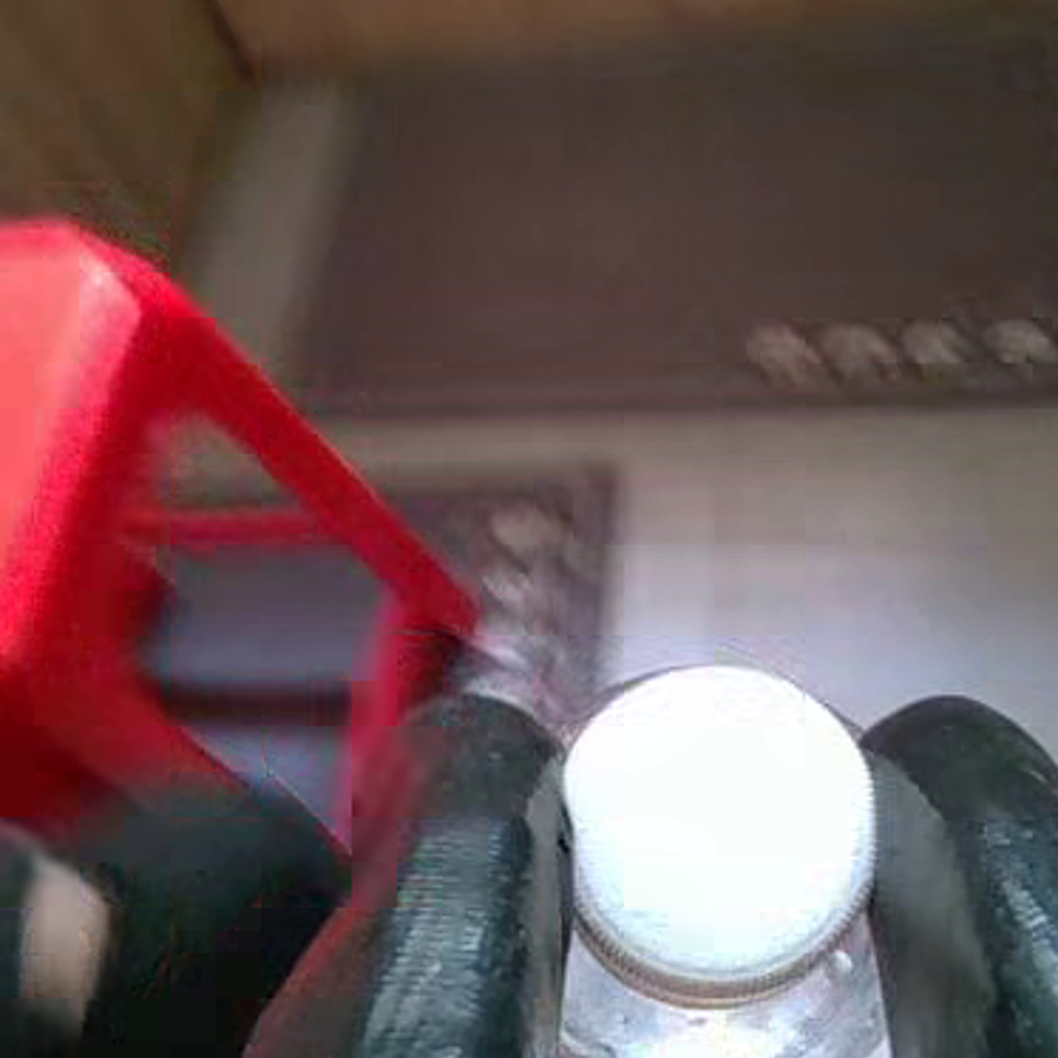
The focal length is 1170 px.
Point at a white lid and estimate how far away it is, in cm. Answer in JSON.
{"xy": [721, 806], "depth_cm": 9.3}
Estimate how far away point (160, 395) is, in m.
0.57
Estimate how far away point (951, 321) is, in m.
1.00
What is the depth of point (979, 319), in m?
1.00
